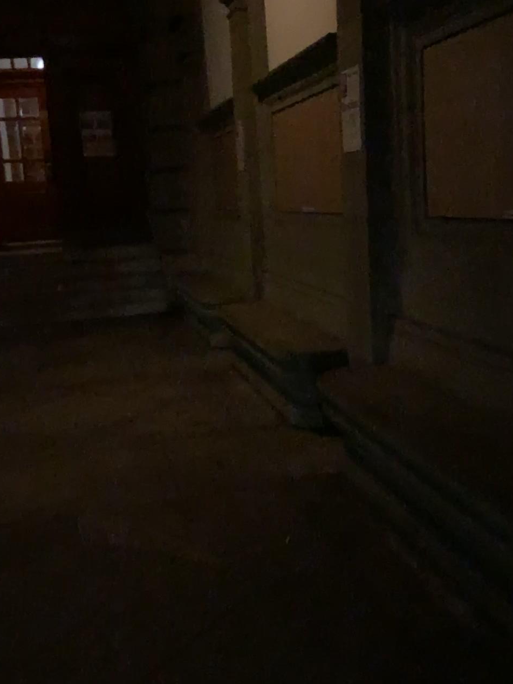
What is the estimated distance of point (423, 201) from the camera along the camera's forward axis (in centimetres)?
405

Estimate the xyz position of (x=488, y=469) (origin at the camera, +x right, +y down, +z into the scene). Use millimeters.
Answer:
(744, 406, 2772)

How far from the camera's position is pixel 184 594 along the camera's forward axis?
3.11 meters

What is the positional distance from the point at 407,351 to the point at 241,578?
1605mm

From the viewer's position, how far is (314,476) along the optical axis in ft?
13.9

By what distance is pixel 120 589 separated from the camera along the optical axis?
10.4ft

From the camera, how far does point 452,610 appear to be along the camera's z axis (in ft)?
9.26

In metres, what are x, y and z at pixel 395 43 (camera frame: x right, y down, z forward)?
(0.67, -1.43, 4.11)

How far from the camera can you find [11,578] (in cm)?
334

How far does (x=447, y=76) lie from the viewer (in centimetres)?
368

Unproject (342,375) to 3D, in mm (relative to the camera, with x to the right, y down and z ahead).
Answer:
(422, 165, 4229)

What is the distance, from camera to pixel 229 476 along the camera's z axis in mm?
4302

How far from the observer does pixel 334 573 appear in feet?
10.4
